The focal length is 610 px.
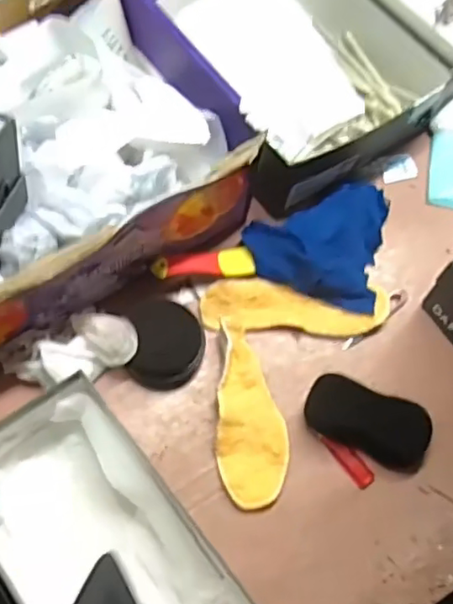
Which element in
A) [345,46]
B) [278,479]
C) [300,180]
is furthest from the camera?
[345,46]

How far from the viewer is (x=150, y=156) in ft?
2.076

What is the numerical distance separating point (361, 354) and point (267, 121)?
0.310 meters

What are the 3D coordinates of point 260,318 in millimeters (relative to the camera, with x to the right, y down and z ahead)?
(38, 20, 689)

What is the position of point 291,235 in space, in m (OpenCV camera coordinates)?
(0.072, -0.073, 0.704)

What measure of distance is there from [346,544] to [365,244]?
1.114 feet

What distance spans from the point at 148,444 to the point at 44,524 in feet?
0.424

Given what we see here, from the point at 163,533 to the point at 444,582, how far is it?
10.98 inches

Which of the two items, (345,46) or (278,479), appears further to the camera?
(345,46)

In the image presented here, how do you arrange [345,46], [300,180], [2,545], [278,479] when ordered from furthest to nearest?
[345,46], [300,180], [278,479], [2,545]

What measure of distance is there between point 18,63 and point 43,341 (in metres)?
0.289

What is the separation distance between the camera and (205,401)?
0.651 metres

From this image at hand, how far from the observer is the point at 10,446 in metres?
0.574

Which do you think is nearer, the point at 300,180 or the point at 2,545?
the point at 2,545

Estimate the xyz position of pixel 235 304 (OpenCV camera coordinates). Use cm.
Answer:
(1.0, 0.4, 69.2)

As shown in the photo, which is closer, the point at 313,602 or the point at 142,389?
the point at 313,602

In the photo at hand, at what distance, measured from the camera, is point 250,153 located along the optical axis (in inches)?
24.47

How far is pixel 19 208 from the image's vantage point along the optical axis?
1.852 ft

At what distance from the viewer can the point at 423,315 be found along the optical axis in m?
0.712

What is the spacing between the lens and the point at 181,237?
2.207 ft

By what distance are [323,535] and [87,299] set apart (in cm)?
33.9

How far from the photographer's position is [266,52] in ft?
2.672

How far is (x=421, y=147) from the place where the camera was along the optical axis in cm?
83.1
